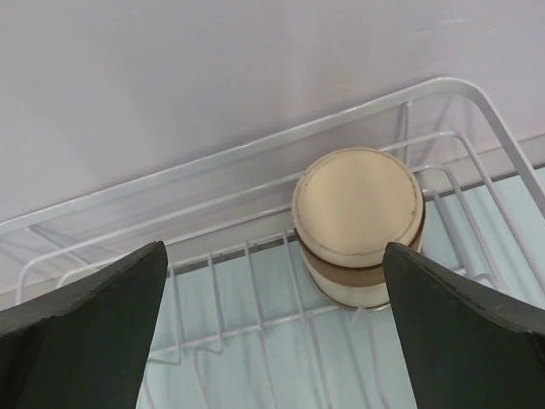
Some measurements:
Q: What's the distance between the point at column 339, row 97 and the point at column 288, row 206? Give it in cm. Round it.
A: 10 centimeters
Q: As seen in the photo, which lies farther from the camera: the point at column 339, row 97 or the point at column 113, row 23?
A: The point at column 339, row 97
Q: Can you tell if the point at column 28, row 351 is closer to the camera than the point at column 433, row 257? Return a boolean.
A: True
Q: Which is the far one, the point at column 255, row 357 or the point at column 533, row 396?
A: The point at column 255, row 357
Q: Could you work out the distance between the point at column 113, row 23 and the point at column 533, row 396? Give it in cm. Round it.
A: 17 centimeters
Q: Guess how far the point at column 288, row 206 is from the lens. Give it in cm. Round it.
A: 30 centimeters
